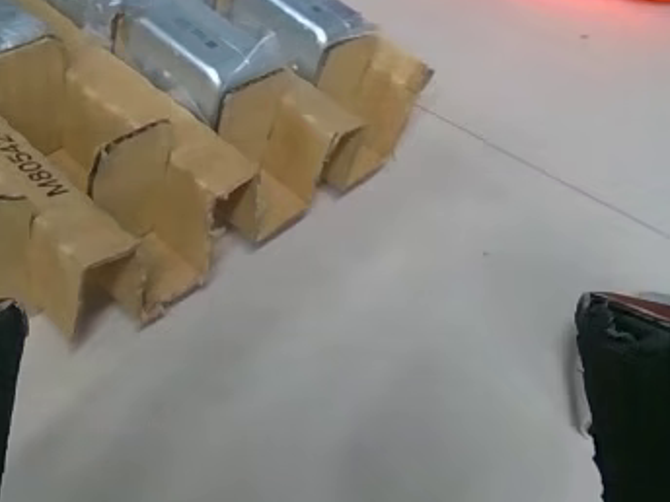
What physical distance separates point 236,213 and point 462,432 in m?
0.09

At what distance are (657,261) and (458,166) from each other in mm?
75

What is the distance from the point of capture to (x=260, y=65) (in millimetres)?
225

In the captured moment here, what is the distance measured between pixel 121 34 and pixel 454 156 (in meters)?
0.13

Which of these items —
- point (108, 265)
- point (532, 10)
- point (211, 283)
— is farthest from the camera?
point (532, 10)

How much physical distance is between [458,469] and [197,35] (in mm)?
143

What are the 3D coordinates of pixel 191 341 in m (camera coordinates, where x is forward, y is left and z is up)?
(0.210, 0.040, -0.025)

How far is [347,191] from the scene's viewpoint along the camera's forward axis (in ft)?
0.89

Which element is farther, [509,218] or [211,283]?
[509,218]

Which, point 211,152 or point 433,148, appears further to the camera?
point 433,148

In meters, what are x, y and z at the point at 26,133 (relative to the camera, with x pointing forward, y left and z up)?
(0.220, 0.092, 0.035)

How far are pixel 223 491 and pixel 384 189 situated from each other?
0.430ft

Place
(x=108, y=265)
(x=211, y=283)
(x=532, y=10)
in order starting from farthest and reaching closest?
(x=532, y=10) → (x=211, y=283) → (x=108, y=265)

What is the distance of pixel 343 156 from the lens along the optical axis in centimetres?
25.0

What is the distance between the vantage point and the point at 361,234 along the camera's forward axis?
0.845 ft

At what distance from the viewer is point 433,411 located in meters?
0.21

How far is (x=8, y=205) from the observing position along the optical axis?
170 mm

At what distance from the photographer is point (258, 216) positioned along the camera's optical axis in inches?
8.87

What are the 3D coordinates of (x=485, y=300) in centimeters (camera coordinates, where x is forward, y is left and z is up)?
(25.1, -4.6, -1.6)

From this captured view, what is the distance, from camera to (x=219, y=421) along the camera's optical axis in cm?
19.5

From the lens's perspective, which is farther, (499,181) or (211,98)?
(499,181)

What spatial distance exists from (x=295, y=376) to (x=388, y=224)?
7.4cm

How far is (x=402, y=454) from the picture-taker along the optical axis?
0.20 metres
